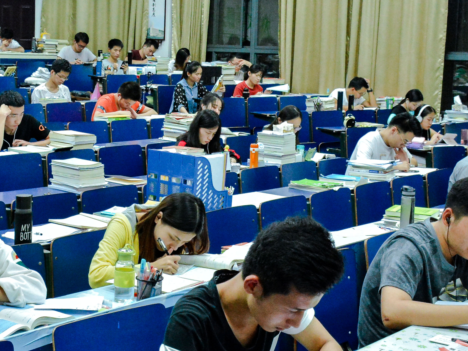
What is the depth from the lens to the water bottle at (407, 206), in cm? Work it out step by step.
Opposite edges: (408, 185), (406, 226)
True span across the line of sight ≈ 21.2 cm
Span in the image = √((408 − 406)² + (226 − 185)²) = 41 px
Focal length ≈ 840 px
Depth = focal length × true span / span in the image = 840 × 21.2 / 41 = 434.3 cm
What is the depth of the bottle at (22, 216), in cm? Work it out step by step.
Opposite edges: (23, 194), (22, 243)
True span across the line of sight ≈ 22.0 cm
Span in the image = √((23 − 22)² + (243 − 194)²) = 49 px
Depth = focal length × true span / span in the image = 840 × 22.0 / 49 = 377.1 cm
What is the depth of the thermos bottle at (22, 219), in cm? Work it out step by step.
Opposite edges: (23, 194), (22, 244)
True span across the line of sight ≈ 22.0 cm
Span in the image = √((23 − 22)² + (244 − 194)²) = 50 px
Depth = focal length × true span / span in the image = 840 × 22.0 / 50 = 369.6 cm
